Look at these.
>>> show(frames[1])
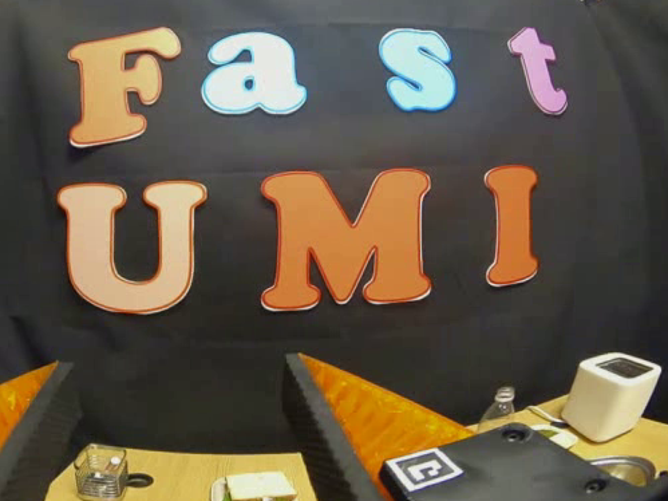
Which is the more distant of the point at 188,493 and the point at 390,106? The point at 390,106.
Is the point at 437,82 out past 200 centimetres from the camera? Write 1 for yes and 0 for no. 0
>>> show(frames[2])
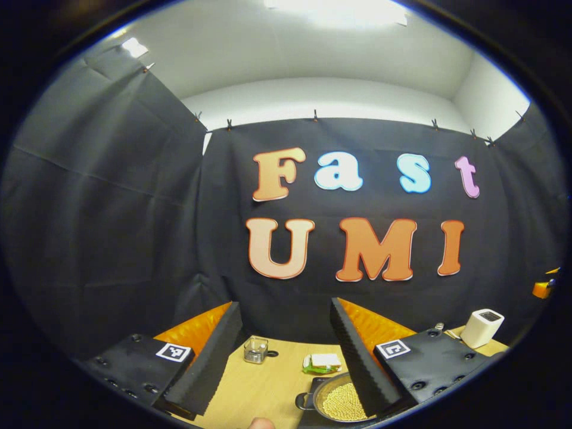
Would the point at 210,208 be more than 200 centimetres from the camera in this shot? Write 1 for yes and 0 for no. 0
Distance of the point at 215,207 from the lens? 103.9 centimetres.
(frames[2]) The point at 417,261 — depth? 73.8 centimetres.
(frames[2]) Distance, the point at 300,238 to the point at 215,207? 52.2 centimetres.
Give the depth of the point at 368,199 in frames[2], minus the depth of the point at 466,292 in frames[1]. -13.8 centimetres.
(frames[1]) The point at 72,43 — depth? 86.1 centimetres.
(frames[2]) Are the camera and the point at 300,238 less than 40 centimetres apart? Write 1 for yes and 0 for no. 0
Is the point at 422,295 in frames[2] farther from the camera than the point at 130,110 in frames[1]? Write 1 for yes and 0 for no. 0
